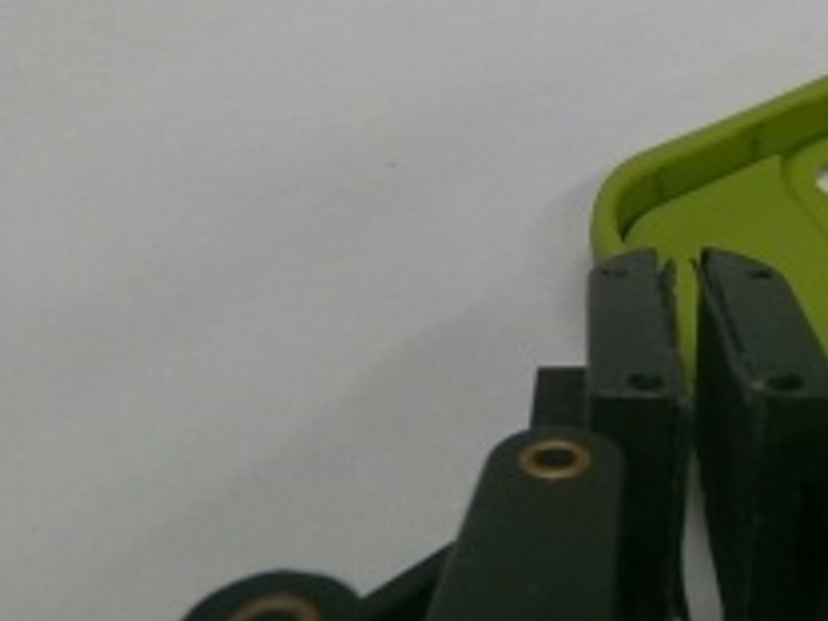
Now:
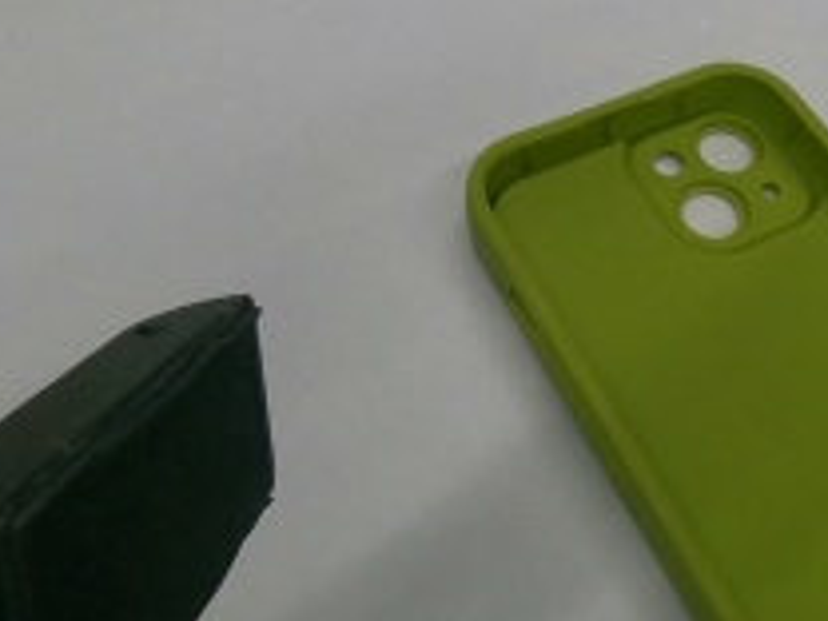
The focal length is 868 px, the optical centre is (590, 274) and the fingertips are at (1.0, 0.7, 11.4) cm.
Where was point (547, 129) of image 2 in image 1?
[689, 142]
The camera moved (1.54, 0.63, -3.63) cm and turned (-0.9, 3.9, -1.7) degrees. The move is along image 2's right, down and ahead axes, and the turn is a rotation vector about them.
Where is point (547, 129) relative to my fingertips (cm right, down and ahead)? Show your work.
In image 1: (689, 142)
Lens distortion: small
Corrected for the turn = (689, 142) rotated by (0.9, -3.9, 1.7) degrees = (634, 131)
Disparity in x = 634 - 547 = 87 px
Pixels from centre = 634 - 590 = 44 px
Depth = (focal length * move right - pixels from centre * move ahead) / disparity = (868 * 1.54 - 44 * (-3.63)) / 87 = (1336.72 - (-159.72)) / 87 = 1496.44 / 87 = 17.2 cm
Right of the camera = (x - centre x) * depth / focal length = (547 - 590) * 17.2 / 868 = -0.9 cm
Down from the camera = (y - centre y) * depth / focal length = (129 - 274) * 17.2 / 868 = -2.9 cm
Offset = (right, down, depth) - fingertips = (-0.9, -2.9, 17.2) - (1.0, 0.7, 11.4) = (-1.9, -3.6, 5.8) cm
If I closed now, would that point be between the fingertips? no
